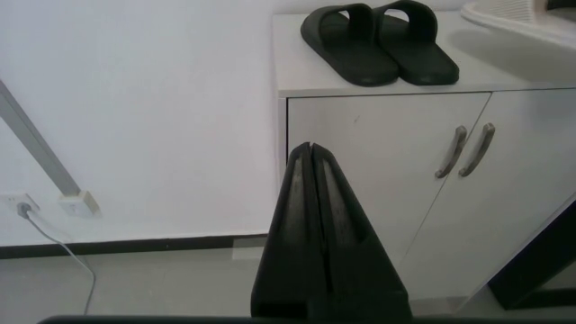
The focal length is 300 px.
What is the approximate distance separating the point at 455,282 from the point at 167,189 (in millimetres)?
851

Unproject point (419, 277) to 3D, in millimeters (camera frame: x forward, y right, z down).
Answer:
(750, 350, 285)

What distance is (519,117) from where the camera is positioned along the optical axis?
40.9 cm

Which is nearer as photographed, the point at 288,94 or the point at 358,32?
the point at 288,94

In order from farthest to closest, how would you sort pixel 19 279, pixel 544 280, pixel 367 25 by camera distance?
pixel 19 279 > pixel 544 280 > pixel 367 25

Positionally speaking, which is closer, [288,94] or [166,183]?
[288,94]

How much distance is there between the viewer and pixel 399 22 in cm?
47.0

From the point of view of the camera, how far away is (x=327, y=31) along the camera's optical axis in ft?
1.469

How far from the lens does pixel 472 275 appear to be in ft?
2.504

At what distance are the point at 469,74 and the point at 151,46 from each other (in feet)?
1.896

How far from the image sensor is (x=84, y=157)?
77.8 centimetres

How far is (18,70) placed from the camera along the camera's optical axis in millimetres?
620

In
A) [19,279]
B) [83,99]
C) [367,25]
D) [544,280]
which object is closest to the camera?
[367,25]

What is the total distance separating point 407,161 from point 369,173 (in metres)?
0.059

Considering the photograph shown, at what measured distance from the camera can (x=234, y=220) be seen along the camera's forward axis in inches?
39.44

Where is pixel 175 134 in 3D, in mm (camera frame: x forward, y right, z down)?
(750, -274, -82)

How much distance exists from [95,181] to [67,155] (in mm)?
105

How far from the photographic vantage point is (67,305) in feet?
3.128

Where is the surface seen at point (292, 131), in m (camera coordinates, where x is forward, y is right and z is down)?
(0.388, 0.011, -0.046)

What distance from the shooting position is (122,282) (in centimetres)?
100.4

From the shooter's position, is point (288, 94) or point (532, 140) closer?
point (288, 94)

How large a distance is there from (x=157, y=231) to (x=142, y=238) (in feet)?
0.218

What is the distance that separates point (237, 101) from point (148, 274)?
0.719 metres
